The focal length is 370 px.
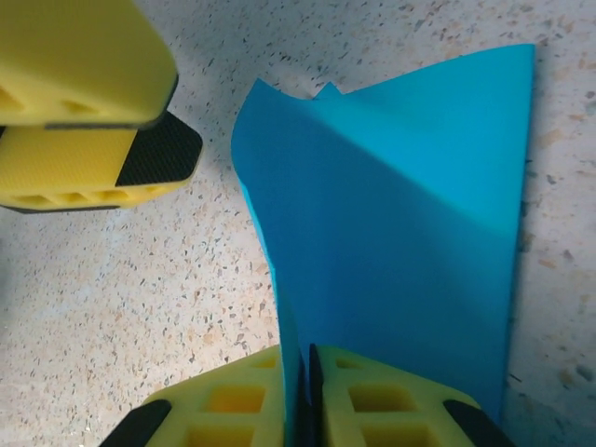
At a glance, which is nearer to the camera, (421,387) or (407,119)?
(421,387)

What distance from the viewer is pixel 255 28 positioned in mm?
184

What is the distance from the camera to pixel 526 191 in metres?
0.085

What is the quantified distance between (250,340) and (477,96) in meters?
0.102

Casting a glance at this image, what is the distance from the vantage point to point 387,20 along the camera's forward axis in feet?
0.422

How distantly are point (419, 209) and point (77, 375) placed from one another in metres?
0.202

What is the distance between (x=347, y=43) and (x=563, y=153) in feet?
0.287

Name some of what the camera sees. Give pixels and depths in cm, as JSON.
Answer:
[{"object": "paper", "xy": [401, 213], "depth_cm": 9.9}]

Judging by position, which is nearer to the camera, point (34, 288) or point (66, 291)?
point (66, 291)

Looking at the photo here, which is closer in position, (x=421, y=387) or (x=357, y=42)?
(x=421, y=387)

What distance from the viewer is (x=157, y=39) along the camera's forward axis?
7.0 centimetres

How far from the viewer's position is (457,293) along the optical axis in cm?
8.4

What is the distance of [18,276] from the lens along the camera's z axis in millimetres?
318

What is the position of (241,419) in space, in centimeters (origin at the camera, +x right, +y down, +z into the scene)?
(-0.9, 3.1, 5.7)

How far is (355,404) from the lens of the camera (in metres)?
0.069

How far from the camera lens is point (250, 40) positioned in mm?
184

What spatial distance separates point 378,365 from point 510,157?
0.188 feet

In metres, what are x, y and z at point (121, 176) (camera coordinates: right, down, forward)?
(-0.051, -0.015, 0.104)
